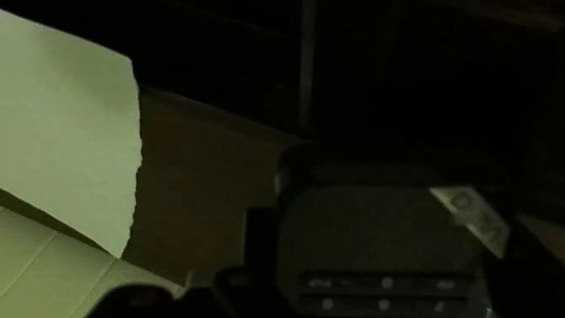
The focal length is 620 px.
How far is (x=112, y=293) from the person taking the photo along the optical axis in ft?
0.39

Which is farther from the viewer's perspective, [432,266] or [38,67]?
[38,67]

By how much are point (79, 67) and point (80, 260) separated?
0.27 meters

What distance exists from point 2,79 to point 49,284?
0.739ft

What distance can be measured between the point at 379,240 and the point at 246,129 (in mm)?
281

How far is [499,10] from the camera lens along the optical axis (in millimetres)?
556

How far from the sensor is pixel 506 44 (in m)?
0.58

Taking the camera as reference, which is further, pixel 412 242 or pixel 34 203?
pixel 34 203

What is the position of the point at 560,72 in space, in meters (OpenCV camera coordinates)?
(0.210, -0.066, 0.476)

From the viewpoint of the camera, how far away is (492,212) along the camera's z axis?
144mm

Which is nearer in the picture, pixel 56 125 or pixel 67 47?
pixel 67 47

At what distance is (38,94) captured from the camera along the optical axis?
1.635 ft

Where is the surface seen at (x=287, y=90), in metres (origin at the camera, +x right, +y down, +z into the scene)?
(0.003, -0.049, 0.444)

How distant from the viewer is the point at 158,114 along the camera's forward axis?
1.469ft

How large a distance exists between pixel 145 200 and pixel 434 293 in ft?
1.39

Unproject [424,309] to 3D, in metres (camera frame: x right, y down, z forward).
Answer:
(0.034, 0.036, 0.149)

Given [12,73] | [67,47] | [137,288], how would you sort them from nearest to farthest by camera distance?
[137,288], [67,47], [12,73]

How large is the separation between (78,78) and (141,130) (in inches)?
2.35

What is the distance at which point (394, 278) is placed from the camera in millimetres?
146

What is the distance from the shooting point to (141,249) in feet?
2.00

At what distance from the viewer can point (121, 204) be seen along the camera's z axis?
0.56 metres

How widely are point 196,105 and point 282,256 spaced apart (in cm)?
29.2

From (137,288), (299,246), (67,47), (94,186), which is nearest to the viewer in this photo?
(137,288)
